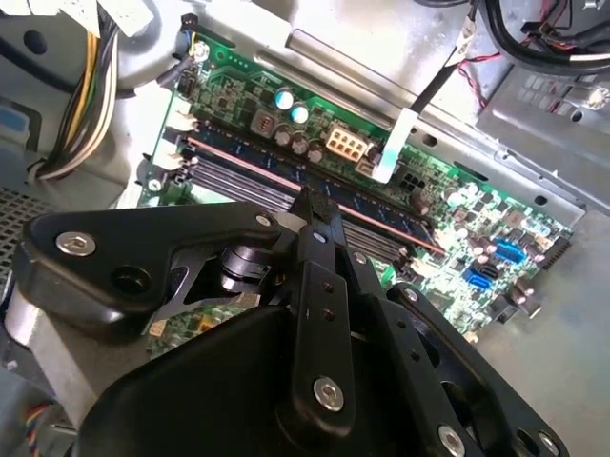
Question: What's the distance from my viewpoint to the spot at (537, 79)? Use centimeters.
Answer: 17.0

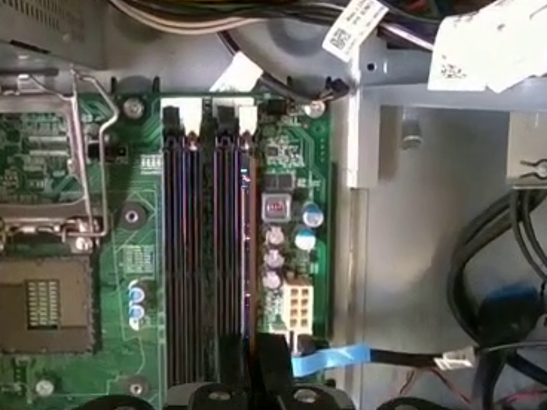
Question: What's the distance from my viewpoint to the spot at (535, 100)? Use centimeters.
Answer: 12.3

